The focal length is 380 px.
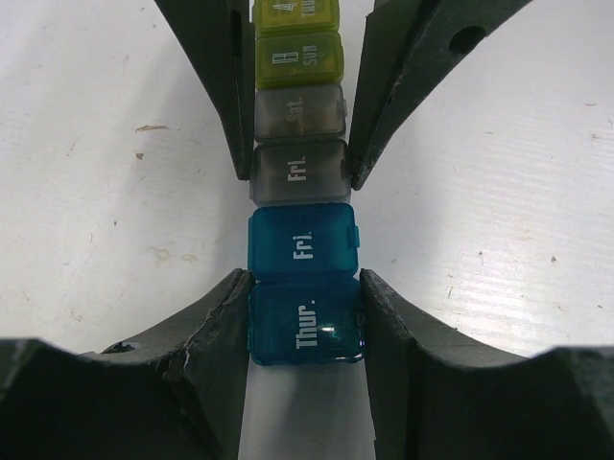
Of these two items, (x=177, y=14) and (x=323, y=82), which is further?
(x=323, y=82)

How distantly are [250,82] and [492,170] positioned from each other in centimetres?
11.3

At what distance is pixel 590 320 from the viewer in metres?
0.144

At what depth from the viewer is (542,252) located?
6.07 inches

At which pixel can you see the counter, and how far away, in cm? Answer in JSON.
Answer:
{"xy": [96, 144], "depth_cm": 18.6}

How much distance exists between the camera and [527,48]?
7.54 inches

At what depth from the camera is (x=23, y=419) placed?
0.035m

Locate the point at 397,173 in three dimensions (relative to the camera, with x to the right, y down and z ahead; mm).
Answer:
(41, -27, 171)

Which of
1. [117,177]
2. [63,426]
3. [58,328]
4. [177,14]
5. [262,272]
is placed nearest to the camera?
[63,426]

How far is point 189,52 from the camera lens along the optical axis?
9.6cm

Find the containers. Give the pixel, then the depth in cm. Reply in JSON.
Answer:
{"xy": [302, 172], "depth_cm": 14.3}

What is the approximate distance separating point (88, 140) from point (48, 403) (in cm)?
18.3

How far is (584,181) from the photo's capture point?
6.46 inches

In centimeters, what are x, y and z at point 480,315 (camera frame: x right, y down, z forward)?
(6.8, 3.2, 14.7)

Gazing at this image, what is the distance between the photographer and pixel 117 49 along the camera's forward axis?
0.208 metres

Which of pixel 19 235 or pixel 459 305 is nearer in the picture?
pixel 459 305

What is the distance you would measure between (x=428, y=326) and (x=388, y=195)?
0.286 feet

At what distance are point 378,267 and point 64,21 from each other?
0.751 feet

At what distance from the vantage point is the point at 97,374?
0.143 feet
